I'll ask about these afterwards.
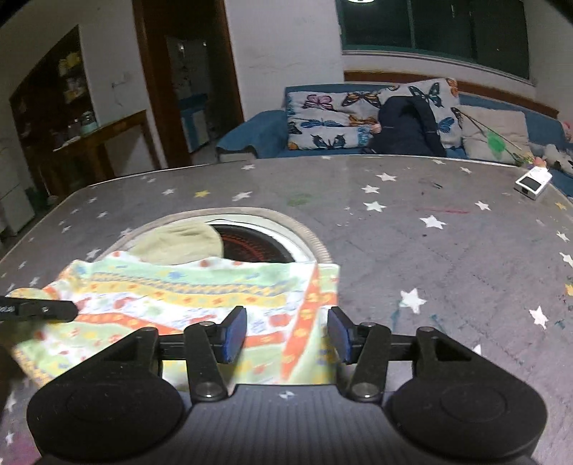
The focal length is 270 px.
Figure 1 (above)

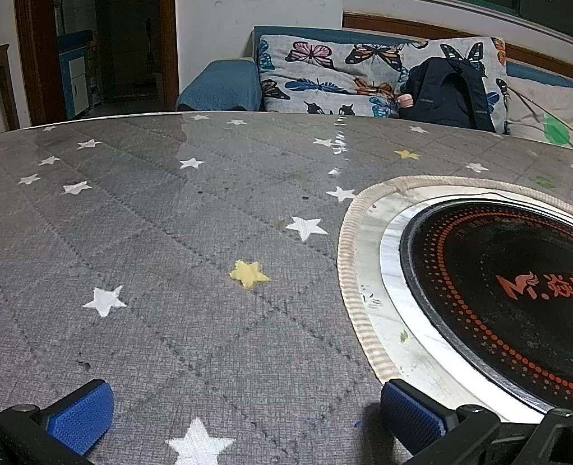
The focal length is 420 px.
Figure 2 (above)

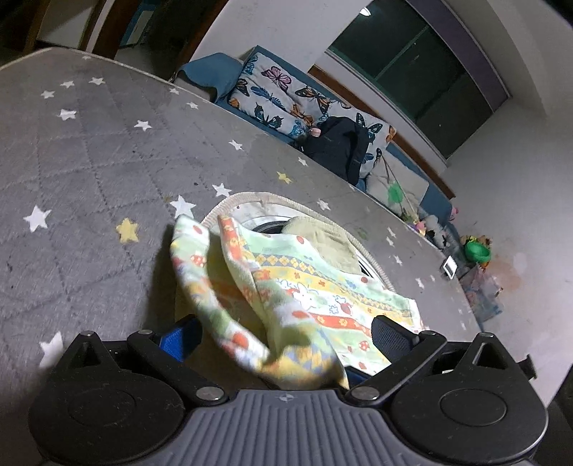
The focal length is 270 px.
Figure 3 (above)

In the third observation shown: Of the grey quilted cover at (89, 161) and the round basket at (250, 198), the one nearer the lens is the grey quilted cover.
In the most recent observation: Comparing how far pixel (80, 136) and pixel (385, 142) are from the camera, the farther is pixel (385, 142).
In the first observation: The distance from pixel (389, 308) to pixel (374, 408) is 12.8 cm.
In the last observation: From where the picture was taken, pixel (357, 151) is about 134.7 cm away.
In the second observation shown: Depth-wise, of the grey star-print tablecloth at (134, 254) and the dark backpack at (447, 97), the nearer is the grey star-print tablecloth.
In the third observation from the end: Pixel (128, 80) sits 162.5 cm from the camera.
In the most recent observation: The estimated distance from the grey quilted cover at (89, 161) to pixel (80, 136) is 4.2 cm.
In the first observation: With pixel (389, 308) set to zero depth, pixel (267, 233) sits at 9.2 cm.
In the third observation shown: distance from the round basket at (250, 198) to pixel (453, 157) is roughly 315.2 cm
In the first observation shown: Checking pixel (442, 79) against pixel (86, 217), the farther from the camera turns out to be pixel (442, 79).
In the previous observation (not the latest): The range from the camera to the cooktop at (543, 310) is 20.1 cm.
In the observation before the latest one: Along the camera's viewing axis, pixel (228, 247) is 22.9 cm out.
